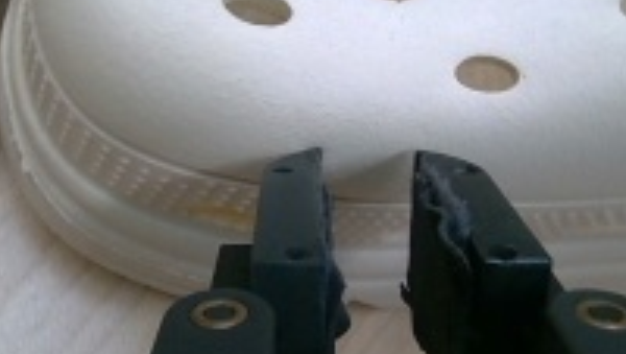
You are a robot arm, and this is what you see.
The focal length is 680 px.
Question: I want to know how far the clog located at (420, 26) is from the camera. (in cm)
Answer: 11.4 cm

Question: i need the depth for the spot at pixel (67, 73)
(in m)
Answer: 0.108 m

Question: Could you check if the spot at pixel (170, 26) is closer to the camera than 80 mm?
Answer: no

